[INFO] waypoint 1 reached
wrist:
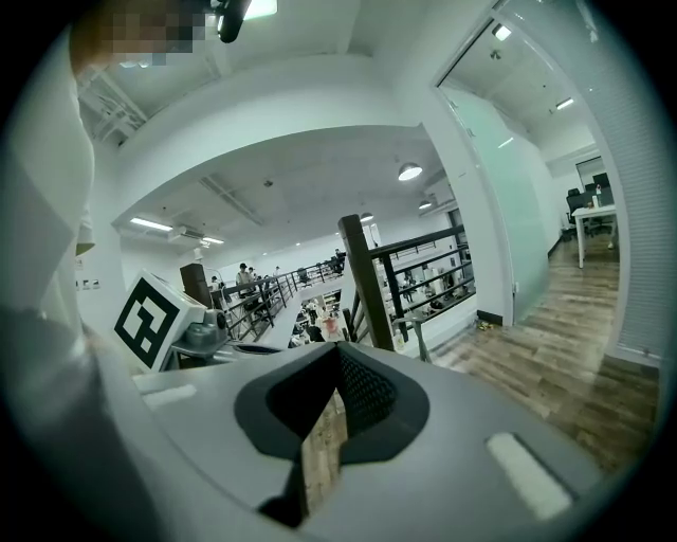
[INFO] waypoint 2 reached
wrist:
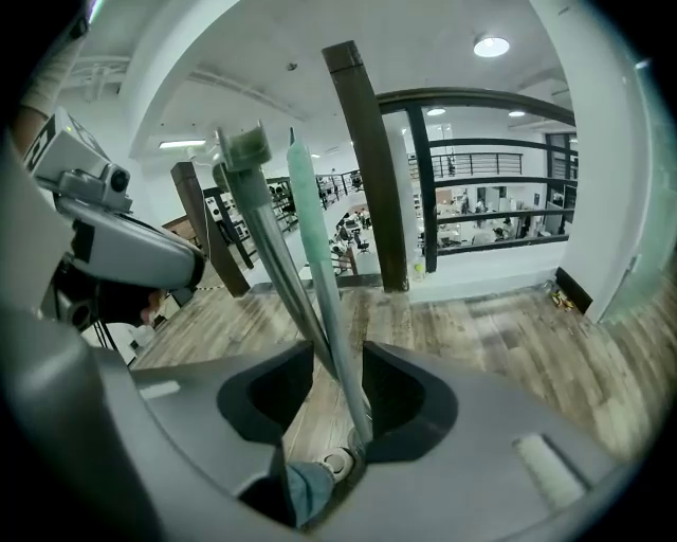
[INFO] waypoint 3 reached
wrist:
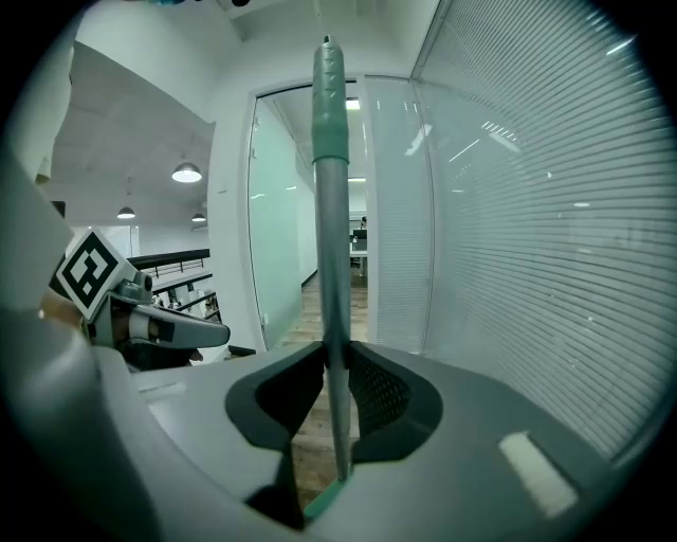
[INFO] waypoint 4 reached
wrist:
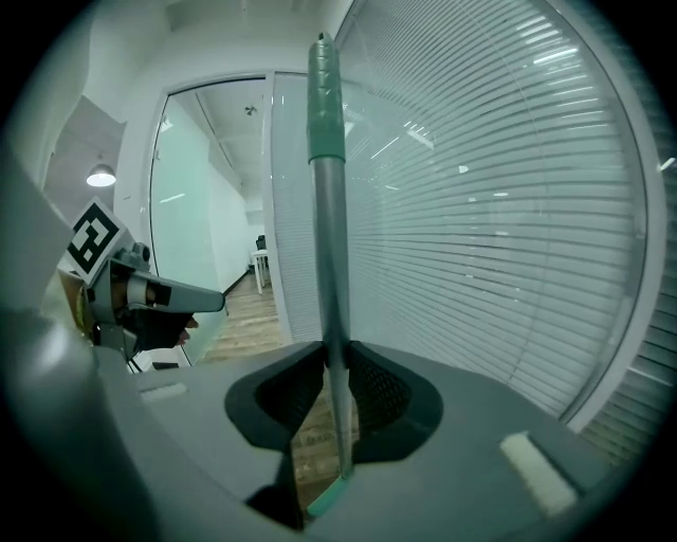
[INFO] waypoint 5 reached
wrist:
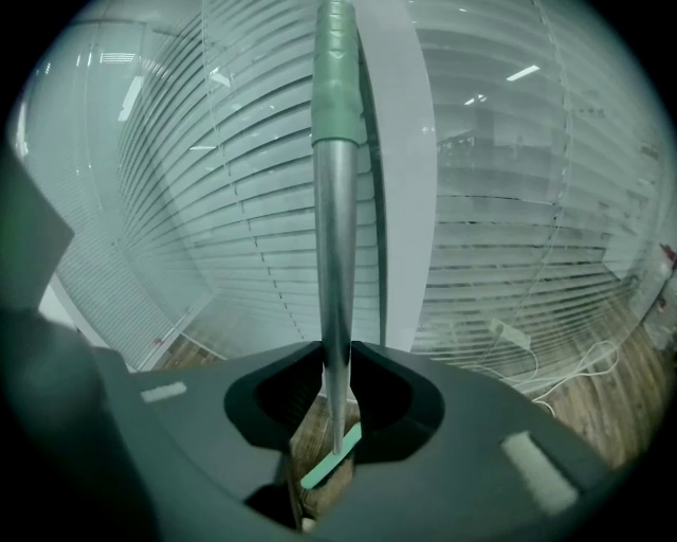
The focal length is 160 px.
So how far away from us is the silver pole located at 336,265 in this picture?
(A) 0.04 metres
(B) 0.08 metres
(B) 0.08 metres

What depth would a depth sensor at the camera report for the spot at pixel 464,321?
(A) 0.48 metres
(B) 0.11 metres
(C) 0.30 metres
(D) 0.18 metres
(D) 0.18 metres

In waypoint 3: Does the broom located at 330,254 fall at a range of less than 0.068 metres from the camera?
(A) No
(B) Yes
(A) No

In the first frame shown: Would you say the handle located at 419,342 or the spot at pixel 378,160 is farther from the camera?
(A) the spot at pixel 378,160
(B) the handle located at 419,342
(A) the spot at pixel 378,160

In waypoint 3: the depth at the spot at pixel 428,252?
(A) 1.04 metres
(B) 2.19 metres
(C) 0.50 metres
(A) 1.04 metres

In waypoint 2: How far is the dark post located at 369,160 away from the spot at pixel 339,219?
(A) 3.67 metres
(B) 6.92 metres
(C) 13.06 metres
(A) 3.67 metres

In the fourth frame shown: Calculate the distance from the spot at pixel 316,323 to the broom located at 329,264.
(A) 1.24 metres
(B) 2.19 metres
(A) 1.24 metres

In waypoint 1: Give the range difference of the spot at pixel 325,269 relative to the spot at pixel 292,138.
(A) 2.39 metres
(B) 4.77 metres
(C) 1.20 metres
(B) 4.77 metres

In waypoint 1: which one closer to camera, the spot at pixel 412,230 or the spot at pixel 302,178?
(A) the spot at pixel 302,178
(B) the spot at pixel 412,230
(A) the spot at pixel 302,178

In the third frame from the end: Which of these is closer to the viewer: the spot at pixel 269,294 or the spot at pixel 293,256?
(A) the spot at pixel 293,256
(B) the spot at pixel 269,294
(B) the spot at pixel 269,294

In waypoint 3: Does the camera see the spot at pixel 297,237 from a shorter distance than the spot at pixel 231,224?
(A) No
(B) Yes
(A) No

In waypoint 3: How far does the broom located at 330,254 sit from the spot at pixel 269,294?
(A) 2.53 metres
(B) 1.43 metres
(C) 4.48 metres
(B) 1.43 metres

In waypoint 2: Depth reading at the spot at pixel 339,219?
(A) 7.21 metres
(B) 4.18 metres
(B) 4.18 metres

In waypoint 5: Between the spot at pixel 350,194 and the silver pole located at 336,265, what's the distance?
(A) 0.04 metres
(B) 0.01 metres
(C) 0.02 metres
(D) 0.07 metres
(A) 0.04 metres

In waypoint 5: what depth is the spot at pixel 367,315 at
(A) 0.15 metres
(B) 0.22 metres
(B) 0.22 metres

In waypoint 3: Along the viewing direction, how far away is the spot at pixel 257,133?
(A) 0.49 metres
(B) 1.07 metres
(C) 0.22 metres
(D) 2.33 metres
(B) 1.07 metres

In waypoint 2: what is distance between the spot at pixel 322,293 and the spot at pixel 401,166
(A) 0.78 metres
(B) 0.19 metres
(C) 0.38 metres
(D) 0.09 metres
(A) 0.78 metres

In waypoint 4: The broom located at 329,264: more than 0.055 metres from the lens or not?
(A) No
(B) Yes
(B) Yes

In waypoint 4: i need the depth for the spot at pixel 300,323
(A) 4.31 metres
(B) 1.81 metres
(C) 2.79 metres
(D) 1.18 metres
(D) 1.18 metres

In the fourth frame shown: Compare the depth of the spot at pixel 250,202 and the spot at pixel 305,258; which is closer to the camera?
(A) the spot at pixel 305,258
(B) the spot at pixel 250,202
(A) the spot at pixel 305,258

